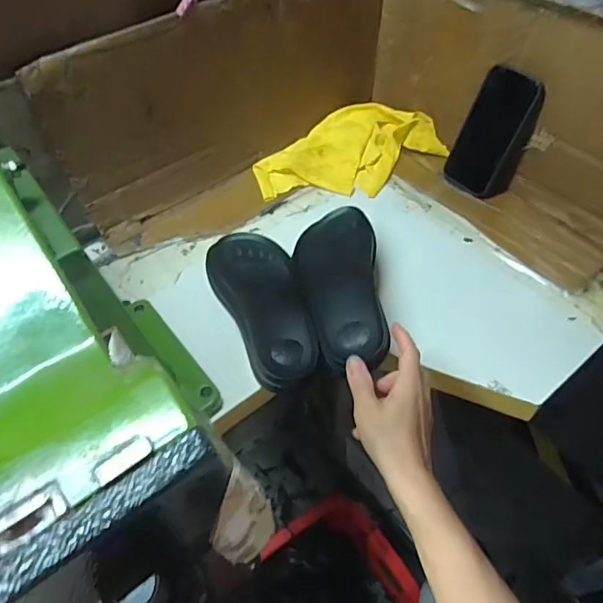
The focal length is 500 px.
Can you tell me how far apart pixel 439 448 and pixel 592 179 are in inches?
35.37

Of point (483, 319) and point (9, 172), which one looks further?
point (483, 319)

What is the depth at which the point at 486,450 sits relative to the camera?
1.257 m

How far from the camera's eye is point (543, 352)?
2.036 ft

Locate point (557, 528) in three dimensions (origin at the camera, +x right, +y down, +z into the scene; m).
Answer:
(0.556, 0.492, 1.087)

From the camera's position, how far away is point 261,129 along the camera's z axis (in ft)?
2.575

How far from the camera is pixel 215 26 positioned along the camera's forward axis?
2.100ft

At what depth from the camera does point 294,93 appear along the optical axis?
783 millimetres

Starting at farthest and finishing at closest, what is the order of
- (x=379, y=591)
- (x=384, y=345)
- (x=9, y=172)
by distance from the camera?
(x=379, y=591) → (x=384, y=345) → (x=9, y=172)

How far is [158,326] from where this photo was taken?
23.20 inches

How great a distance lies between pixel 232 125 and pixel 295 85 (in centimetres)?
12.2

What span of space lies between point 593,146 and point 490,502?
35.79 inches

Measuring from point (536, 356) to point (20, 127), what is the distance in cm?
67.5

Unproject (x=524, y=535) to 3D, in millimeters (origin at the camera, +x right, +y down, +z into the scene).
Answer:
(509, 534, 1144)

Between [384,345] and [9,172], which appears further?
[384,345]

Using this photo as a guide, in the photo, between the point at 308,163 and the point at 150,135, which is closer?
the point at 150,135

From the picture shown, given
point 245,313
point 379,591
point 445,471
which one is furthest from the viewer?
point 445,471

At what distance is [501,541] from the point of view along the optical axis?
1177 mm

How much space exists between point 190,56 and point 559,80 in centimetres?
47.9

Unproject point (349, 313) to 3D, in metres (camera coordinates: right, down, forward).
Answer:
(0.051, 0.012, 0.531)

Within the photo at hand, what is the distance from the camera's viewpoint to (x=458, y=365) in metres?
0.678

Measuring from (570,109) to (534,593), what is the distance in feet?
3.289

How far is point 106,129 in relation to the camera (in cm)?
63.8
